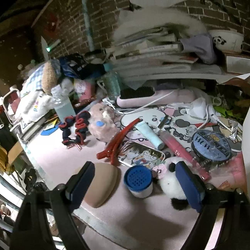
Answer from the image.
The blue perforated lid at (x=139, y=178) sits 11.4 centimeters from the camera.
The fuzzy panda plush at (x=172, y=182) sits 10.6 centimeters from the camera.
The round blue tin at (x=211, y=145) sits 13.2 centimeters from the camera.
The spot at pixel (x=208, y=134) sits 14.8 centimeters from the camera.
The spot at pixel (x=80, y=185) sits 7.7 centimeters from the camera.
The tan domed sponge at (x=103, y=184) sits 12.6 centimeters from the camera.
